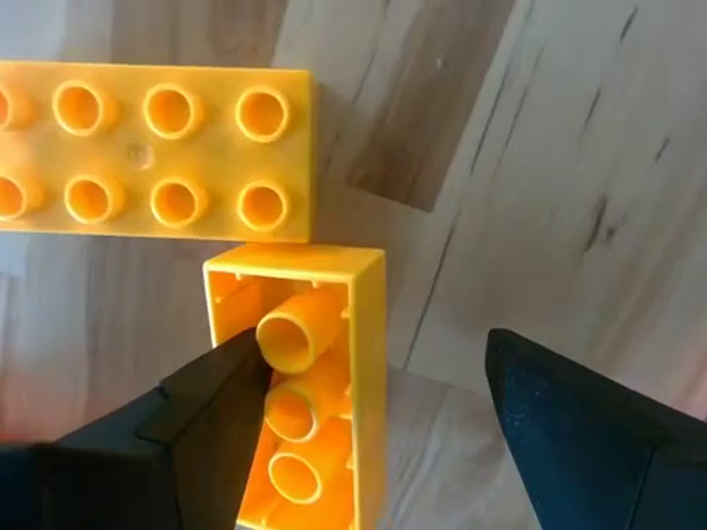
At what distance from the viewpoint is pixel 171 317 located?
0.118 meters

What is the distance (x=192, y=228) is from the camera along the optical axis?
91 mm

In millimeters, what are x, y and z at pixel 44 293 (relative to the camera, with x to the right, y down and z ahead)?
(-77, 7, 116)

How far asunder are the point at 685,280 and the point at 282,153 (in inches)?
3.93

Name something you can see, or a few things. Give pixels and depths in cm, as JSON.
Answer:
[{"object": "flat yellow block", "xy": [134, 150], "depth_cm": 8.6}]

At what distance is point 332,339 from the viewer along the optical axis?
0.095m

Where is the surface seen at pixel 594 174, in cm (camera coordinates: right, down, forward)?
(5.4, -2.0, 10.8)

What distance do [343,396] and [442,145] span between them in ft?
0.192

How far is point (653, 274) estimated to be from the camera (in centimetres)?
11.5

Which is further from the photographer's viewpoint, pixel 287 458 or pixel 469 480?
pixel 469 480

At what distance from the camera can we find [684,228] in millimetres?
112

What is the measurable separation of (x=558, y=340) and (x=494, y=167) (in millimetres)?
47

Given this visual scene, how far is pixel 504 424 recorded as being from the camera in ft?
0.323

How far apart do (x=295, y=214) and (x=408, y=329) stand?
0.045m

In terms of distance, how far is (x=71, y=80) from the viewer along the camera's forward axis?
83 millimetres

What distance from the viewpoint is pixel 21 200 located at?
0.291 ft
